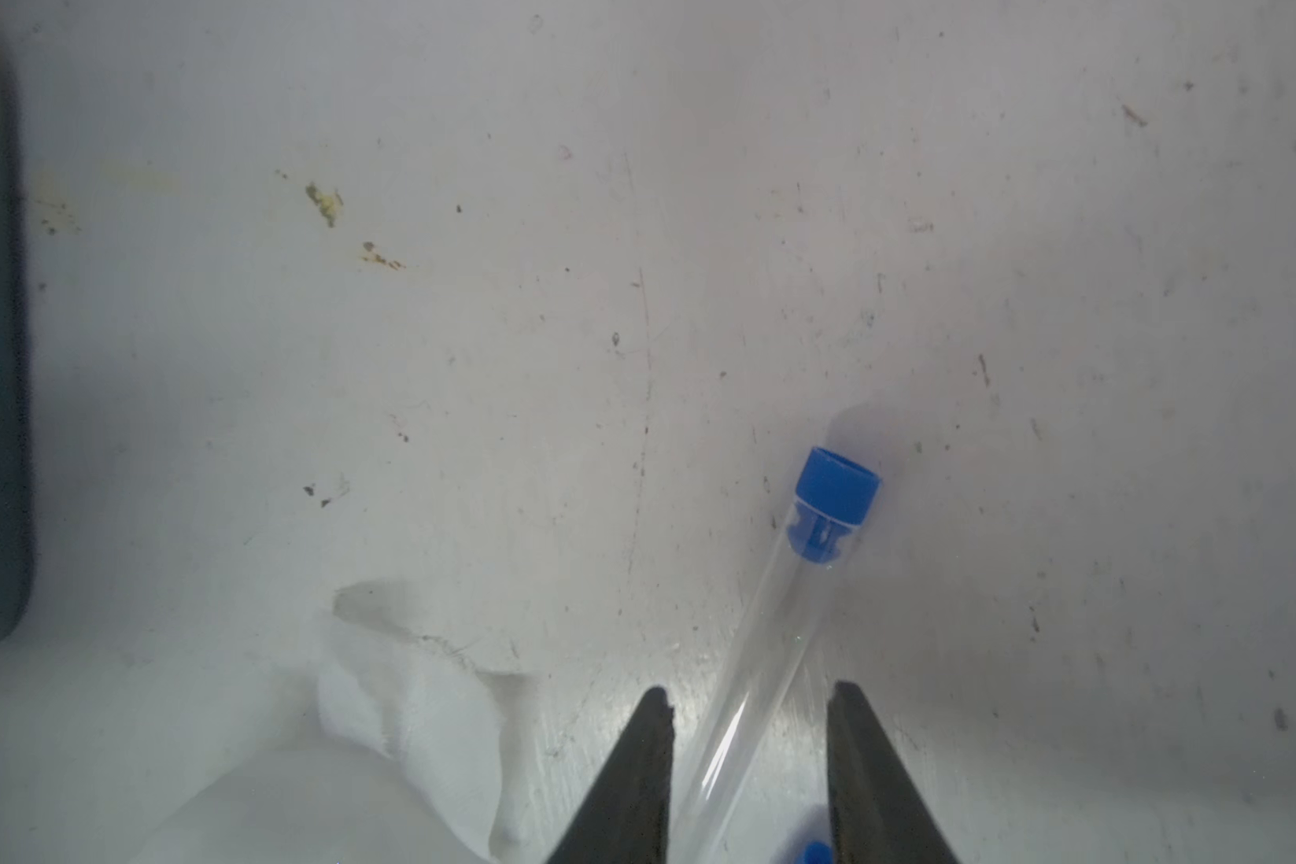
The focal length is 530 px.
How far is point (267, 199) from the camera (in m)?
0.16
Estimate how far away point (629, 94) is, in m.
0.13
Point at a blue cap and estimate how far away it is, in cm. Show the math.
Pixel: (838, 485)
Opposite edges: (823, 515), (849, 461)
Span in pixels = sqrt((849 - 823)^2 + (515 - 461)^2) = 60 px
Physical span ≈ 1.2 cm
Distance from the camera = focal length * physical span / span in pixels = 530 * 1.2 / 60 = 10.6 cm
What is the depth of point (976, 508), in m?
0.11
